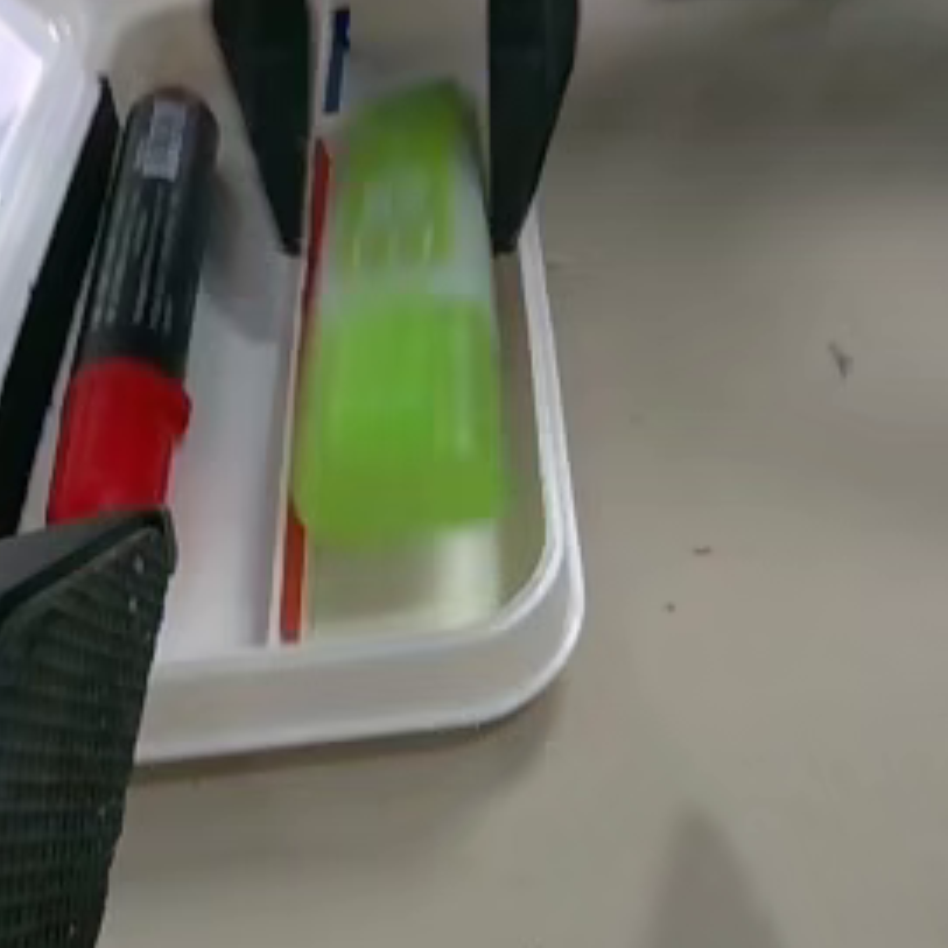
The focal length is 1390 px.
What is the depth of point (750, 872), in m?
0.176
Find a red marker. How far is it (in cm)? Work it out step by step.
Position in the image: (131, 309)
Opposite edges: (88, 301), (191, 322)
Span in pixels = √((191 - 88)² + (322 - 301)²) = 105 px
Actual span ≈ 1.7 cm
Distance from the camera = focal length · actual span / span in pixels = 1390 · 1.7 / 105 = 22.5 cm
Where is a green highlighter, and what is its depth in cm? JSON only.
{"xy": [397, 316], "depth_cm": 21.5}
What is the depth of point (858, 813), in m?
0.181
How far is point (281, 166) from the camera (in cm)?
23.6
